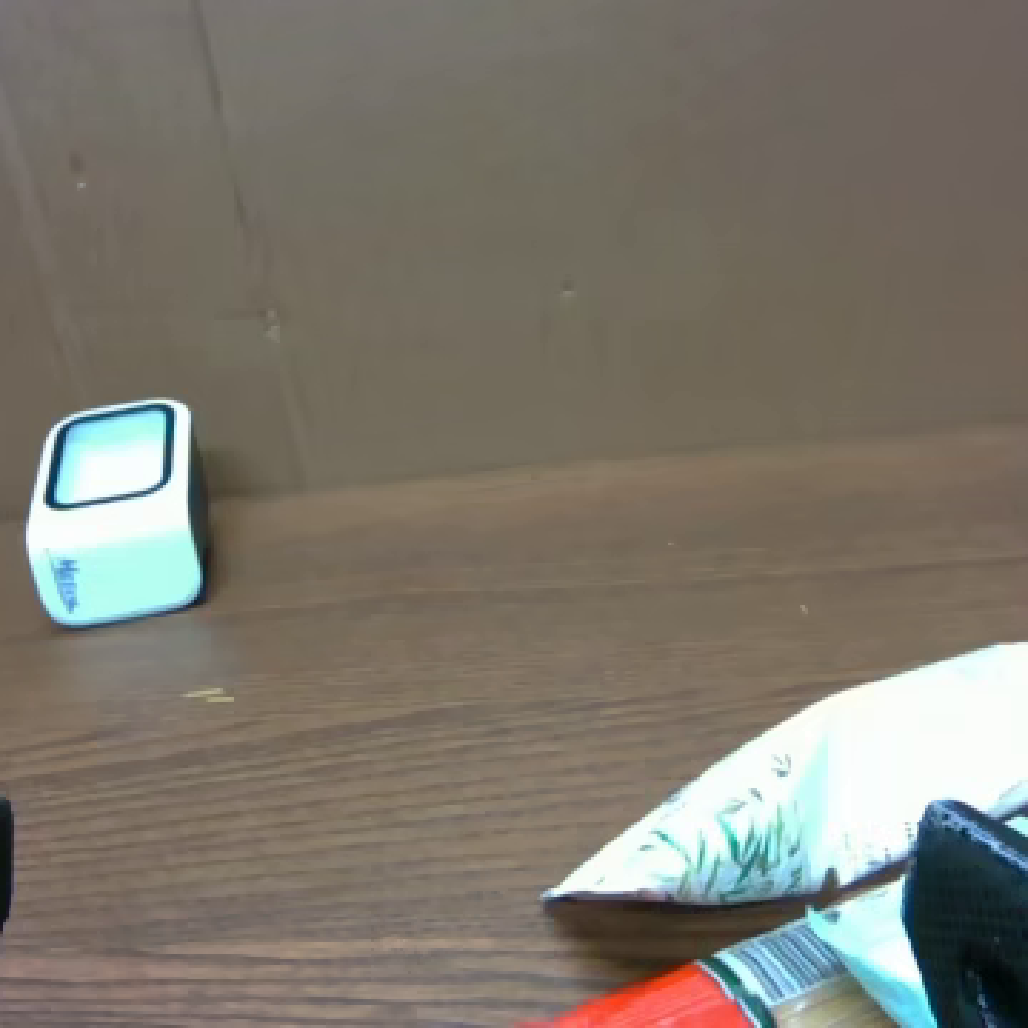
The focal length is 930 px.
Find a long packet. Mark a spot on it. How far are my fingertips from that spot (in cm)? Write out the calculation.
Where the fingertips would meet: pixel (452, 850), depth ~ 9.5 cm
Long packet: pixel (998, 723), depth ~ 29.6 cm
Forward = object depth - fingertip depth = 29.6 - 9.5 = 20.1 cm
Right of the fingertips ~ 17.5 cm
Down from the fingertips ~ 3.4 cm
Straight-line distance = sqrt(forward**2 + right**2 + down**2) = sqrt(20.1**2 + 17.5**2 + 3.4**2) = 26.9 cm
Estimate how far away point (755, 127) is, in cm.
53.1
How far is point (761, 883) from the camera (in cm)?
27.3
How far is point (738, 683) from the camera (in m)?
0.396
